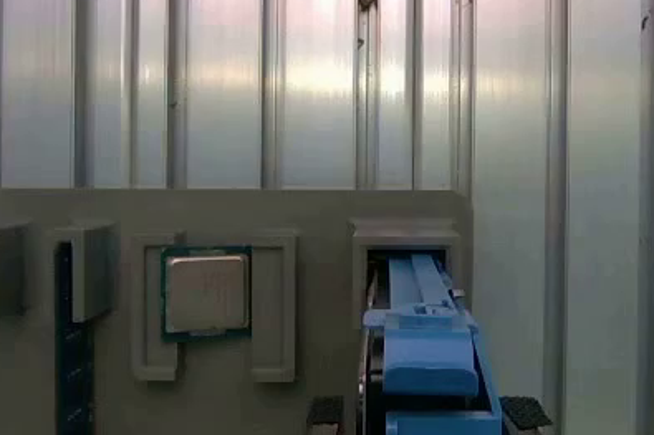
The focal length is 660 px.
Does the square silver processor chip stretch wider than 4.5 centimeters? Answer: No
